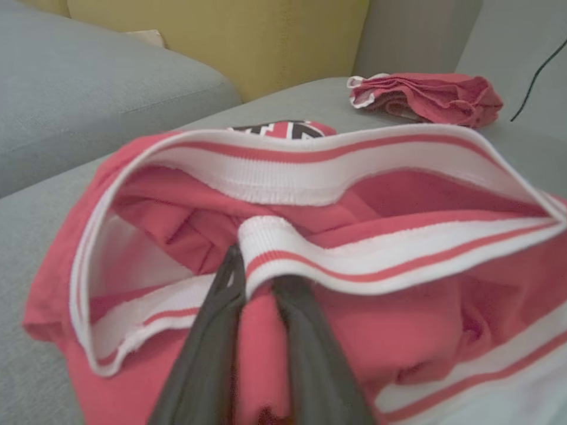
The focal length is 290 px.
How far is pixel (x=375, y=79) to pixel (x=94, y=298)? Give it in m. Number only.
0.359

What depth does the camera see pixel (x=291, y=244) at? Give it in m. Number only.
0.087

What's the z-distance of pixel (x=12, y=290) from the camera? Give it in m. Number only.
0.138

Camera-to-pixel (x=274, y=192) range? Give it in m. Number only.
0.098

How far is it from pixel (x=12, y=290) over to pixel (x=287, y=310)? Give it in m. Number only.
0.162

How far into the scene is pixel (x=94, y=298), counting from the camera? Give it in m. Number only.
0.091

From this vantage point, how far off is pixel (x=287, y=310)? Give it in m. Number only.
0.072

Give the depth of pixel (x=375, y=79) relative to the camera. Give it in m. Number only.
0.349

